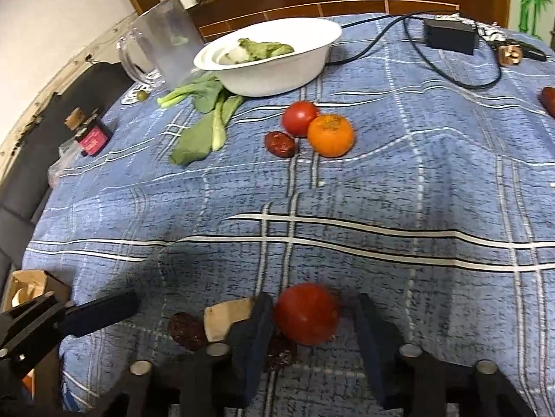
A gripper starting at the camera moves straight at a fixed speed. Which of the red tomato at x=306, y=311 or the date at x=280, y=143 takes more time to reach?
A: the red tomato
B: the date
B
If both were identical tools, which would look smaller to this wrist camera, the red tomato at x=306, y=311 or the date?
A: the date
B: the red tomato
A
